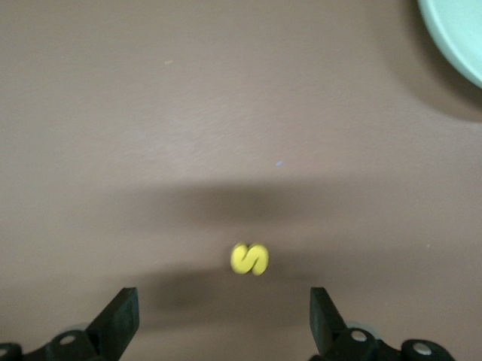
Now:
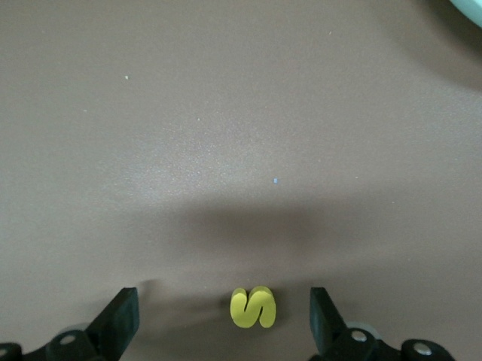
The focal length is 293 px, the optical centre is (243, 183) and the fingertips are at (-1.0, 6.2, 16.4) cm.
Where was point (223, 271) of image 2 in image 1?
[226, 231]
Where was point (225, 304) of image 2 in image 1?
[227, 254]
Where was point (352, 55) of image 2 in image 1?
[350, 70]
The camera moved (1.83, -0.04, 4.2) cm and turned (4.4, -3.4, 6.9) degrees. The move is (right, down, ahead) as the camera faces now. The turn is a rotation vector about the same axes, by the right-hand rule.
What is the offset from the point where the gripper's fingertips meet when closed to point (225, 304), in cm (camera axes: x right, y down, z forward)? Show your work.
In image 1: (227, 254)
Lens distortion: small
With the camera's turn undone = (227, 254) rotated by (-4.4, 3.4, -6.9) degrees = (254, 279)
Parallax in x = 254 - 225 = 29 px
Pixels from centre = 254 - 243 = 11 px
Depth = (focal length × move right - pixels from centre × move ahead) / parallax = (293 × 1.83 - 11 × 4.2) / 29 = (536.19 - 46.2) / 29 = 489.99 / 29 = 16.9 cm
Right of the camera = (x - centre x) × depth / focal length = (225 - 243) × 16.9 / 293 = -1.0 cm
Down from the camera = (y - centre y) × depth / focal length = (304 - 183) × 16.9 / 293 = 7.0 cm
Offset = (right, down, depth) - fingertips = (-1.0, 7.0, 16.9) - (-1.0, 6.2, 16.4) = (0.0, 0.8, 0.5) cm
Is that point where the fingertips would close? yes
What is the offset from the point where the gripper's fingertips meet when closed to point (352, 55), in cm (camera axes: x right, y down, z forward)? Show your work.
In image 1: (350, 70)
Lens distortion: small
With the camera's turn undone = (350, 70) rotated by (-4.4, 3.4, -6.9) degrees = (354, 80)
Parallax in y = 80 - 55 = 25 px
Pixels from centre = 80 - 183 = -103 px
Depth = (focal length × move down - pixels from centre × move ahead) / parallax = (293 × (-0.04) - (-103) × 4.2) / 25 = (-11.72 - (-432.6)) / 25 = 420.88 / 25 = 16.8 cm
Right of the camera ≈ 6.3 cm
Down from the camera ≈ -7.5 cm
Offset = (right, down, depth) - fingertips = (6.3, -7.5, 16.8) - (-1.0, 6.2, 16.4) = (7.3, -13.7, 0.4) cm
Is that point where the fingertips would close? no
